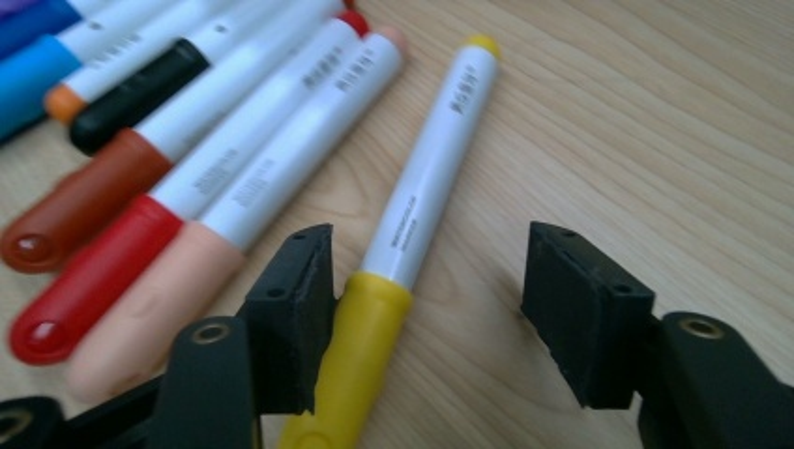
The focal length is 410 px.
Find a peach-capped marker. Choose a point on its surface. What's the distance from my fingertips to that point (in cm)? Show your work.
Where the fingertips would meet: pixel (428, 248), depth ≈ 11.2 cm
Peach-capped marker: pixel (122, 350), depth ≈ 9.3 cm
Ahead = object depth - fingertip depth = 9.3 - 11.2 = -1.9 cm
Right of the fingertips ≈ -7.2 cm
Down from the fingertips ≈ 2.2 cm
Total distance = √(ahead² + right² + down²) = √((-1.9)² + (-7.2)² + 2.2²) = 7.8 cm
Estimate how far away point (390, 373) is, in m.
0.10
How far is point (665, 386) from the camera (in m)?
0.06
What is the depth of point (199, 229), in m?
0.10
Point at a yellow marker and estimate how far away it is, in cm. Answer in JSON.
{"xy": [375, 300], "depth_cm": 9.8}
